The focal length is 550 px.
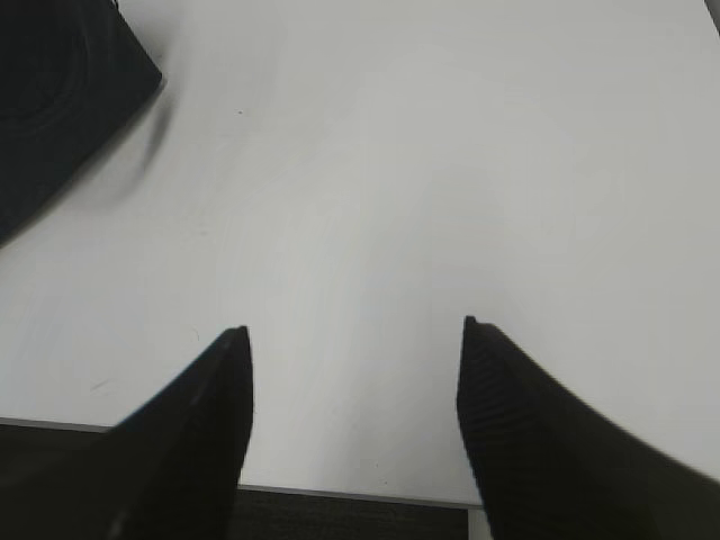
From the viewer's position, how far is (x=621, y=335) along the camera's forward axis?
34.6 cm

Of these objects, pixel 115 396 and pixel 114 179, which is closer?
pixel 115 396

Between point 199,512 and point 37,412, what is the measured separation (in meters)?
0.295

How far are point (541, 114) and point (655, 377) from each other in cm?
23.1

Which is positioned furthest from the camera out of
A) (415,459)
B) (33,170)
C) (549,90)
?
(549,90)

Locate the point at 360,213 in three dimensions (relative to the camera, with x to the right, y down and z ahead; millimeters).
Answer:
(-1, -27, 405)

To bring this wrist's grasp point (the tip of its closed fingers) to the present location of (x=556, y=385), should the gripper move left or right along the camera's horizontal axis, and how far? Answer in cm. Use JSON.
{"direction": "right", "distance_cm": 3.3}

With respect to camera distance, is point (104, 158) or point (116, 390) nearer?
point (116, 390)

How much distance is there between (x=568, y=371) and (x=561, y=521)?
0.285 meters

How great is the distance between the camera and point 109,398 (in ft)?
1.075

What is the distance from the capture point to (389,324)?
35.3 centimetres

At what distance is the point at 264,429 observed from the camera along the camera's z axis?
0.316 meters

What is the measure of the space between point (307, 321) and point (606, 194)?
0.786ft

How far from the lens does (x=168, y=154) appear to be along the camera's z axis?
44.1 centimetres

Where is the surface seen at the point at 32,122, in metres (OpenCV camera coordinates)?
(-0.216, -0.083, 0.363)

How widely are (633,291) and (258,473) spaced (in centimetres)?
26.0

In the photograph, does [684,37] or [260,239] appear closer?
[260,239]

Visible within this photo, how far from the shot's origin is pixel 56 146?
38.5cm

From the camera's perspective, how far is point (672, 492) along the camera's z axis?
63 mm

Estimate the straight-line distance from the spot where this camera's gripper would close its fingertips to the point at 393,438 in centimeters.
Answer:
20.9

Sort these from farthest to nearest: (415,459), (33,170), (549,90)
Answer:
(549,90) → (33,170) → (415,459)

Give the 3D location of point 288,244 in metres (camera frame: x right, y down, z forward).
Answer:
(-0.052, -0.003, 0.389)

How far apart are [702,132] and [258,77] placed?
1.226 ft

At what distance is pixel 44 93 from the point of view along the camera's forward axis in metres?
0.361

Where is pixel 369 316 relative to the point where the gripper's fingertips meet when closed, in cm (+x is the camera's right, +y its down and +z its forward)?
(0.6, 1.8, 23.5)

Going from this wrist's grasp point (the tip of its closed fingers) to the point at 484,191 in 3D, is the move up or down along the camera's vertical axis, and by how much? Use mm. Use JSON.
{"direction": "up", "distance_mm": 69}

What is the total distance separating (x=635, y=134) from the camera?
44.5 cm
